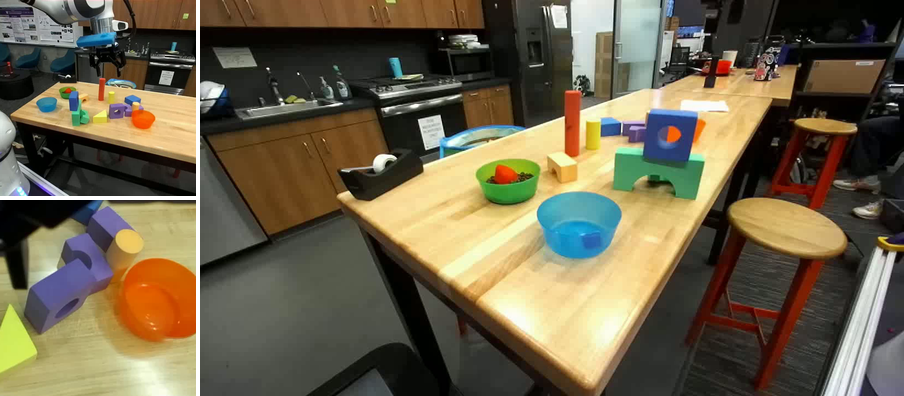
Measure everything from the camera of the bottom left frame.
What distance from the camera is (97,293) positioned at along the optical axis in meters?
0.517

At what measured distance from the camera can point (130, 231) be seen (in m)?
0.459

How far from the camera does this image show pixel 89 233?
0.507m

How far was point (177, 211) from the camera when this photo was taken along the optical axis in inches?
26.10

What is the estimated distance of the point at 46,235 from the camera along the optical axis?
21.44 inches

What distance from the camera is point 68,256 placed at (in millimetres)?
488
